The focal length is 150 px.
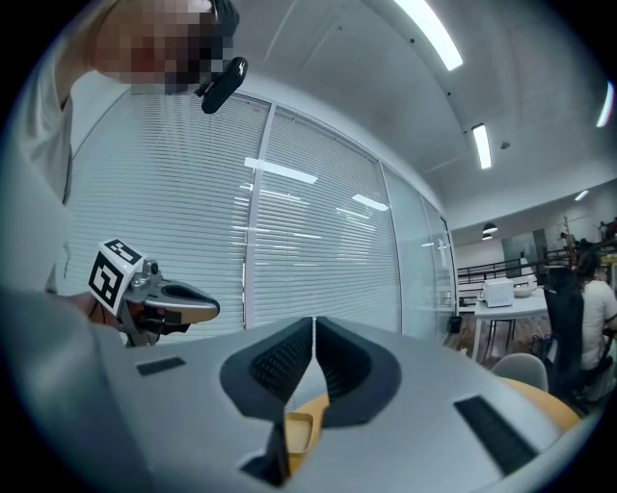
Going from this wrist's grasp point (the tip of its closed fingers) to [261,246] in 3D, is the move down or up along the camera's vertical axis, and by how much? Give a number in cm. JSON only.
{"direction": "up", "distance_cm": 4.9}

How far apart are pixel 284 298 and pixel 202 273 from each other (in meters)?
0.348

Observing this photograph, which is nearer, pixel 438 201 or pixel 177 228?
pixel 177 228

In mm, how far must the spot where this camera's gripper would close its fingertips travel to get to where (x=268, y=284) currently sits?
524

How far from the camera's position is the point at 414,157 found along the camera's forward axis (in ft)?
6.767

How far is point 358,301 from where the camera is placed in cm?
83.1

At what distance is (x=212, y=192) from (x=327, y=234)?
23.45 inches

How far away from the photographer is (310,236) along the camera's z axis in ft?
2.428

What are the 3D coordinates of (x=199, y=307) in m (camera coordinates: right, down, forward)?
(-0.176, 0.098, 0.185)

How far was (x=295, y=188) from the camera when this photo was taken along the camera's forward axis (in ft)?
2.431

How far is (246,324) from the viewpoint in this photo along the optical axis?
0.495m

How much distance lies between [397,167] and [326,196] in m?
1.481

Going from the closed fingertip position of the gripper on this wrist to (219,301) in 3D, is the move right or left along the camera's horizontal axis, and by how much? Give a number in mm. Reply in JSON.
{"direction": "left", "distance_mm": 339}

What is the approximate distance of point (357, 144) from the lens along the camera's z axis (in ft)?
3.730

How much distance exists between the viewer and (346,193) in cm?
95.3

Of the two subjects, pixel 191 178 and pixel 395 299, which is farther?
pixel 395 299

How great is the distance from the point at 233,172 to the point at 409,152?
110.51 inches

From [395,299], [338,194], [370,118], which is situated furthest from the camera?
[370,118]

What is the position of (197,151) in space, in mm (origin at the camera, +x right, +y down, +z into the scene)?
(-531, -435, 502)

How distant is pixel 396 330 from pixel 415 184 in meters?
2.110

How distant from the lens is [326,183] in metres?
0.867

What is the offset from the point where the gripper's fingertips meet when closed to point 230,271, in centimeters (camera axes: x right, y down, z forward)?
(-30.5, 4.7, 41.0)

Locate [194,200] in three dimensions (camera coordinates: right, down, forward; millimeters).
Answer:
(-472, -179, 479)

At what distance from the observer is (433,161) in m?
2.403

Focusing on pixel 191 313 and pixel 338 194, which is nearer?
pixel 191 313

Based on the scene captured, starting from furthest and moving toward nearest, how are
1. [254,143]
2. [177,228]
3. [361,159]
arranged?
[361,159] → [254,143] → [177,228]

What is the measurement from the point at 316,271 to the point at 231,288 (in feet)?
1.307
